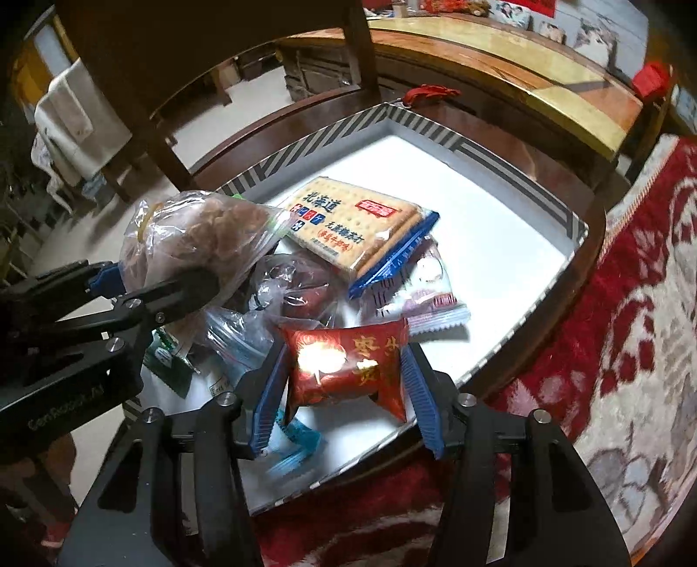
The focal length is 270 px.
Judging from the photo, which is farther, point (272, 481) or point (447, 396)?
point (272, 481)

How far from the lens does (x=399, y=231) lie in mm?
139

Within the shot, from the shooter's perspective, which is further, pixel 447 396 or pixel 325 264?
pixel 325 264

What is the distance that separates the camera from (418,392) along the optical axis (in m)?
0.090

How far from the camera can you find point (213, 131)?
4.194 feet

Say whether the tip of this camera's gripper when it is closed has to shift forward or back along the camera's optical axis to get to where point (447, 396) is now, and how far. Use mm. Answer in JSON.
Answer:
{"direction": "back", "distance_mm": 50}

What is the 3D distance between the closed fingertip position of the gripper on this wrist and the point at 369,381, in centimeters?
2.1

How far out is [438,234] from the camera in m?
0.183

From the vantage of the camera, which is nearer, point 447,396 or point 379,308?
point 447,396

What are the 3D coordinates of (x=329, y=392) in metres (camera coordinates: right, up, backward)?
(-0.007, -0.046, -0.109)

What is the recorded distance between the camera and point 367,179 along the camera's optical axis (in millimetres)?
222

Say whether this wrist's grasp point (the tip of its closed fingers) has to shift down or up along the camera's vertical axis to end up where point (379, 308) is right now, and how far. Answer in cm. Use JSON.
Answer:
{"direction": "up", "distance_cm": 2.5}

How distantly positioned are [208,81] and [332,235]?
226.9cm

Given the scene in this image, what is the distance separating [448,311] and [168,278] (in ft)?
0.455

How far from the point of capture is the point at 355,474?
4.92 inches

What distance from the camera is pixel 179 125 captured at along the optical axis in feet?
4.972

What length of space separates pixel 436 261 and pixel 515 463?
0.111 m

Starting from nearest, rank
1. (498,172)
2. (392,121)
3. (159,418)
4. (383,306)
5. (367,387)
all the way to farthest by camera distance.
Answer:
(159,418) → (367,387) → (383,306) → (498,172) → (392,121)

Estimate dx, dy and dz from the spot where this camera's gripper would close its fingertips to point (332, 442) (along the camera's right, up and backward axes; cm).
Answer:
(-0.8, -5.0, -0.2)

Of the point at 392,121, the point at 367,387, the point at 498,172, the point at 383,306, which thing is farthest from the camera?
the point at 392,121

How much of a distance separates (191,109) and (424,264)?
247.7 centimetres

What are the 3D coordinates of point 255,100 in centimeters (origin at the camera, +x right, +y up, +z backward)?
(-58.2, 120.1, -137.8)

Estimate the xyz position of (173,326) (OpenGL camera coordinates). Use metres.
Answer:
(-0.095, -0.023, -0.126)

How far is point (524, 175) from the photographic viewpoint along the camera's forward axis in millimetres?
150

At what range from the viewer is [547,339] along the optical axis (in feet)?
0.503

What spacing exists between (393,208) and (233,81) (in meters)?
2.446

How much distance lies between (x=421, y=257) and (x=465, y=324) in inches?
1.94
